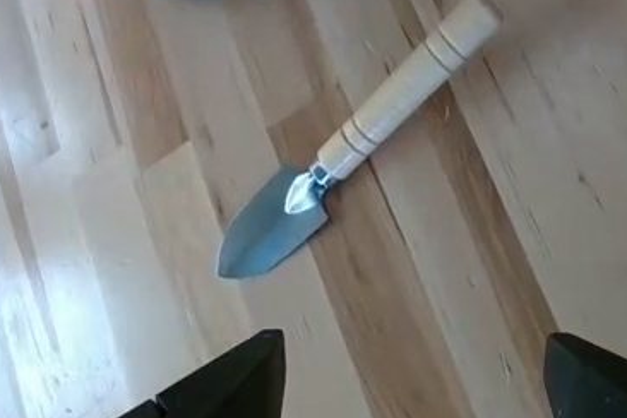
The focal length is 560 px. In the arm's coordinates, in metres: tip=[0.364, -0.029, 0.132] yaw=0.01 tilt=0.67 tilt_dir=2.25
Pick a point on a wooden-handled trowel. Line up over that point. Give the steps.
Wooden-handled trowel: at (352, 136)
Going straight down, the gripper lands at: (528, 360)
Error right in the image ≈ -0.063 m
Error up in the image ≈ 0.095 m
Image right, in the arm's axes = (cos(yaw), sin(yaw)) = (cos(0.01), sin(0.01)) = (1.000, 0.010)
Image up, in the arm's axes = (-sin(yaw), cos(yaw)) = (-0.010, 1.000)
Move = error right · image right + error up · image up = -0.063 · (1.000, 0.010) + 0.095 · (-0.010, 1.000) = (-0.064, 0.094) m
Target = tip + move = (0.364, -0.029) + (-0.064, 0.094) = (0.300, 0.065) m
Length of the move = √((-0.064)² + 0.094²) = 0.114 m
Lined up already (within 0.02 m)? 0.114 ≥ 0.02, so no
